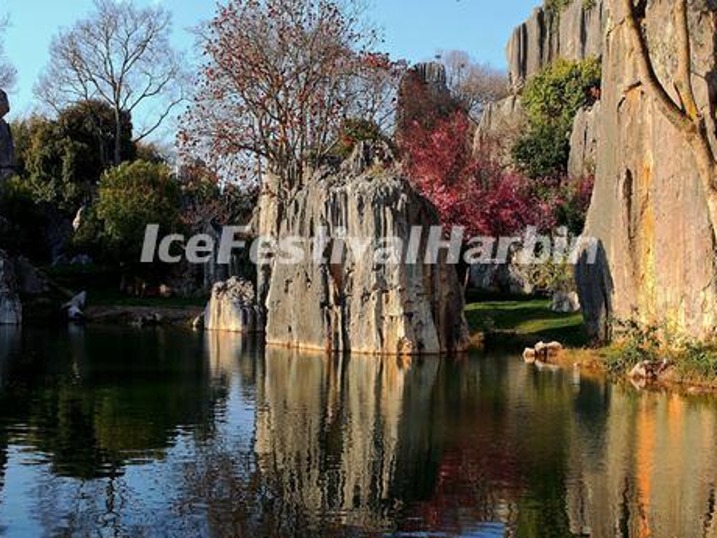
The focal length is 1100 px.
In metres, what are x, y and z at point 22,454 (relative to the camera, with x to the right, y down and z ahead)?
(-4.46, 2.46, 14.69)

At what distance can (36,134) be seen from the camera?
183ft

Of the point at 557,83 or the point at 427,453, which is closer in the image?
the point at 427,453

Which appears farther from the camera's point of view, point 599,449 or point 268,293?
point 268,293

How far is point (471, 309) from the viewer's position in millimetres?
37381

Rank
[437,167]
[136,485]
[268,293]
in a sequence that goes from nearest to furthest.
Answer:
[136,485] < [268,293] < [437,167]

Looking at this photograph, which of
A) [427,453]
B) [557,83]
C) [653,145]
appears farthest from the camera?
[557,83]

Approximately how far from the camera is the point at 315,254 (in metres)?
32.1

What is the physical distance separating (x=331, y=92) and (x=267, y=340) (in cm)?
953

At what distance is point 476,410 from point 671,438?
12.7ft

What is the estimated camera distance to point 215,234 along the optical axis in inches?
1891

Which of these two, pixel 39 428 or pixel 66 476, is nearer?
pixel 66 476

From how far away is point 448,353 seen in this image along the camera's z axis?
3056 cm

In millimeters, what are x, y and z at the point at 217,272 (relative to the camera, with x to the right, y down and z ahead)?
(-6042, 129, 47141)

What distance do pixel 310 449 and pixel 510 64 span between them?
59.7 metres

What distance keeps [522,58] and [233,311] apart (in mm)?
38687

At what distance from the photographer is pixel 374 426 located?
57.5 feet

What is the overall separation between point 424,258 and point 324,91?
1041 centimetres

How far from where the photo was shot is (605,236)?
29485mm

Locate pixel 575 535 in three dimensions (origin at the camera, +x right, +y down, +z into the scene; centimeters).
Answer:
(213, 261, 1079)

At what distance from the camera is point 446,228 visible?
35234mm

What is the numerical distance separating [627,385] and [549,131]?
93.8 feet

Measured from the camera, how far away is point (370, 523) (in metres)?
11.4
